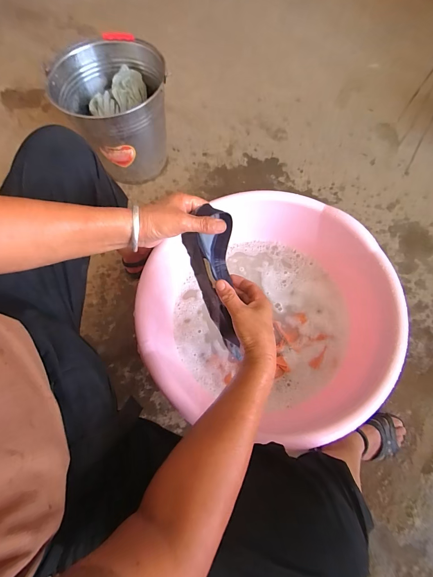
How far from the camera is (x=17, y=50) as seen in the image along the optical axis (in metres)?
1.196

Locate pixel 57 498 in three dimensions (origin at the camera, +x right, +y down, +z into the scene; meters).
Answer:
(-0.131, 0.173, 0.229)

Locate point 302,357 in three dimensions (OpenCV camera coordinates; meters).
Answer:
(0.214, 0.170, 0.691)

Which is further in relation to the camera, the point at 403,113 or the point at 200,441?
the point at 403,113

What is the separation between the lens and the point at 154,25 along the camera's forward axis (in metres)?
1.259

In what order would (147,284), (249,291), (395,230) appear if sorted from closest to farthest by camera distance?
(249,291), (147,284), (395,230)

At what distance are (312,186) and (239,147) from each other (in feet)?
0.992

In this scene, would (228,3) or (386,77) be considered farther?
(228,3)

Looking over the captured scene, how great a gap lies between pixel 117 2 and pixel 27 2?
0.401 m

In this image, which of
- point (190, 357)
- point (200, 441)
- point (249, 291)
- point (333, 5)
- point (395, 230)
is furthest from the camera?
point (333, 5)

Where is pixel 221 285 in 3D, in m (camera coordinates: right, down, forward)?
(0.007, -0.004, 0.408)

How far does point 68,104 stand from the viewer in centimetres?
84.2

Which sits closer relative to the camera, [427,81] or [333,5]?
[427,81]

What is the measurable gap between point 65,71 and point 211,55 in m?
0.697

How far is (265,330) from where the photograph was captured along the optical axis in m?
0.379

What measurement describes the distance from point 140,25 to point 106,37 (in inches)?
26.66

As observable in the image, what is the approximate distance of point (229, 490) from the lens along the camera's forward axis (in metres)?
0.278

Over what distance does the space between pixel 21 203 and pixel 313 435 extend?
56.8 centimetres

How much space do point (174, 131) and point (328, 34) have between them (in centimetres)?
82.7

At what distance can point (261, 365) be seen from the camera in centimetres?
35.4

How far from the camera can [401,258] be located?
2.765 ft

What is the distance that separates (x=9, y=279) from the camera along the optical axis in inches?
16.29

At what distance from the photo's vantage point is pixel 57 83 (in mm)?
769
